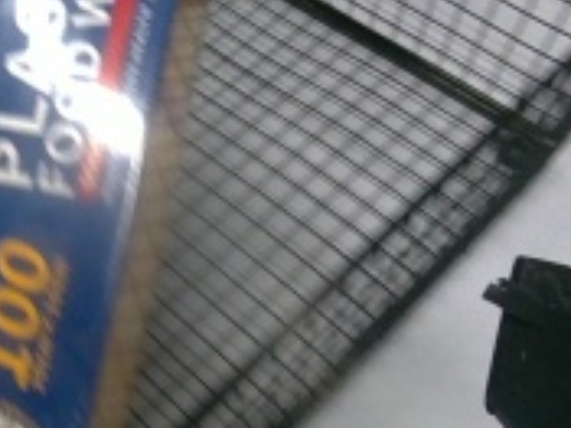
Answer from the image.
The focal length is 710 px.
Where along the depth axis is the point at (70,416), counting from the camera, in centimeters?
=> 17.1 cm.
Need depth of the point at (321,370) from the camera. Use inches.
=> 10.6 in.
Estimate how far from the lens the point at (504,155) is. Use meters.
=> 0.326 m.
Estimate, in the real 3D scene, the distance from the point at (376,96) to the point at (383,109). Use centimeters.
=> 0.8 cm.
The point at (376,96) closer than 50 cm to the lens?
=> Yep.
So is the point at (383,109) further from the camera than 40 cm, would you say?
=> Nope.
